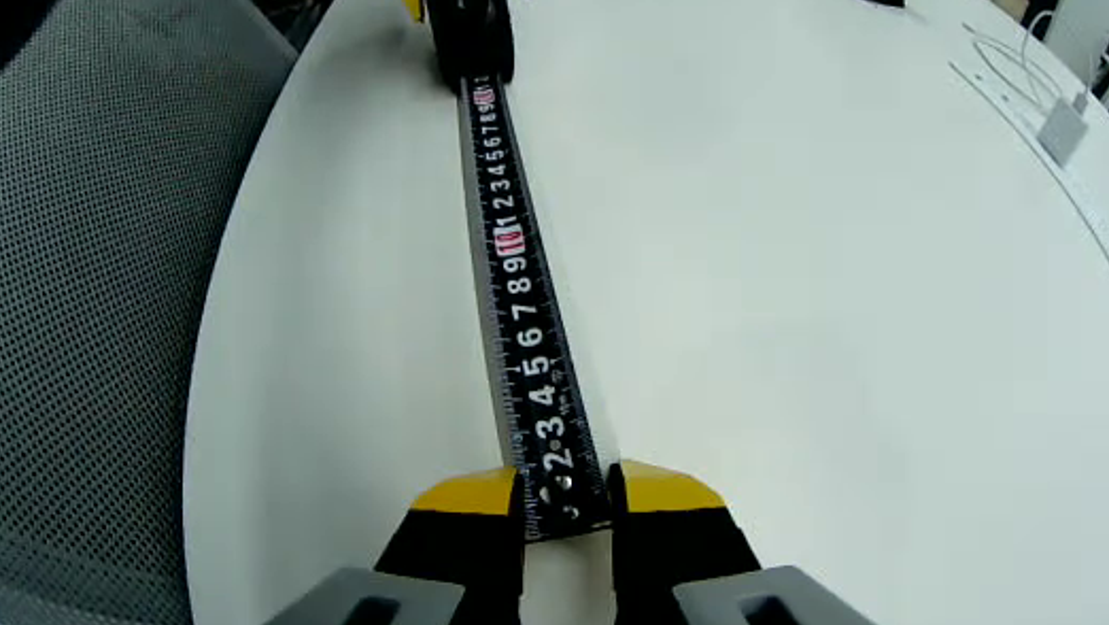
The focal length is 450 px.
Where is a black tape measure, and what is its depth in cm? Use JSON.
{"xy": [534, 387], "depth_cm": 13.5}
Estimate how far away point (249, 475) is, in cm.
12.5
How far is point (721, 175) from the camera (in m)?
0.19
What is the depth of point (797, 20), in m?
0.30
